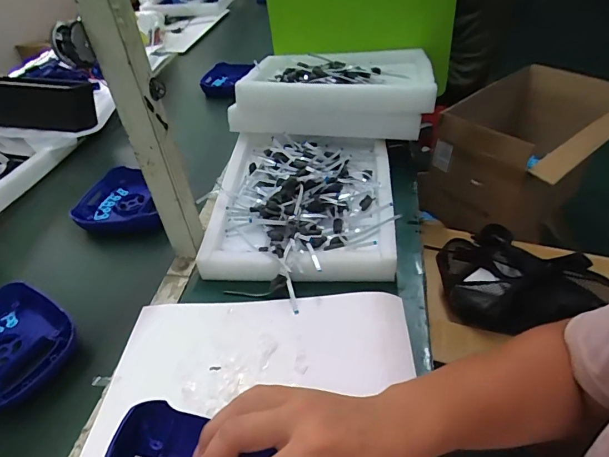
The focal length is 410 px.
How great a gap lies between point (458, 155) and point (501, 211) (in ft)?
0.887

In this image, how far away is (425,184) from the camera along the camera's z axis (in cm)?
121.5

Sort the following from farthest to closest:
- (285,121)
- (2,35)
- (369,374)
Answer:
(2,35) → (285,121) → (369,374)

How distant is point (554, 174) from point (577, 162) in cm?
9.4

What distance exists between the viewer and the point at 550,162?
1.088 m

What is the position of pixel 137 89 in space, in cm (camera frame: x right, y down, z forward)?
(-19.0, -15.8, 46.4)

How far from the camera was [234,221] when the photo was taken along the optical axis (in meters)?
0.649

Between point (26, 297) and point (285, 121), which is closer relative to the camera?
point (26, 297)

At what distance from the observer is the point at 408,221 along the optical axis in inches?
25.57

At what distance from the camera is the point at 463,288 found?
2.194 feet

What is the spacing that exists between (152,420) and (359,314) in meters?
0.278

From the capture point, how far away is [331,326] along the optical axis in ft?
1.691

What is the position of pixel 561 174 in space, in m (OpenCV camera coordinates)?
(0.687, -0.143, 1.087)

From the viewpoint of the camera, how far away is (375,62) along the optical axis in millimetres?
824

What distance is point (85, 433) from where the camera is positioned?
1.497 feet

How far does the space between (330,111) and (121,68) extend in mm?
364

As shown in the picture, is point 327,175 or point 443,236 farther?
point 443,236

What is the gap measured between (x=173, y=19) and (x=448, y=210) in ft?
4.072

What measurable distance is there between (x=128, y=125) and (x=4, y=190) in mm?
447

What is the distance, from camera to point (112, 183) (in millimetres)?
779

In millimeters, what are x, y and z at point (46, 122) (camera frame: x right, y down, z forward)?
(-590, -244, 933)

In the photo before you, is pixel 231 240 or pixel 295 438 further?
pixel 231 240

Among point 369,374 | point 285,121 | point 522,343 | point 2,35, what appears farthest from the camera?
point 2,35
